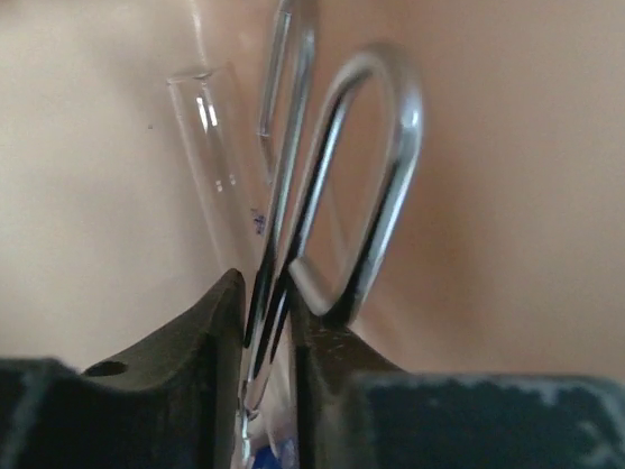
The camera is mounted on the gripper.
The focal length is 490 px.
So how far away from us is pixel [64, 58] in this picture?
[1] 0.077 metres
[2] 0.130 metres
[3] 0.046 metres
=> [2]
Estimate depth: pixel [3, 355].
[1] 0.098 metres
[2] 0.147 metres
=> [2]
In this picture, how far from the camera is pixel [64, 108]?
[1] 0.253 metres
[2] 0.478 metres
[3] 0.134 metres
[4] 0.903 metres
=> [3]
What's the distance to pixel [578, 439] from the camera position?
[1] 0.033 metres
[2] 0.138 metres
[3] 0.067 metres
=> [1]
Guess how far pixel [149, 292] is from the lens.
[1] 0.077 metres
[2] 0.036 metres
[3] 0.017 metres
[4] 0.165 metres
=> [4]
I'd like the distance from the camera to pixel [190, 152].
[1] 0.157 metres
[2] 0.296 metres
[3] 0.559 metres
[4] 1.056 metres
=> [1]
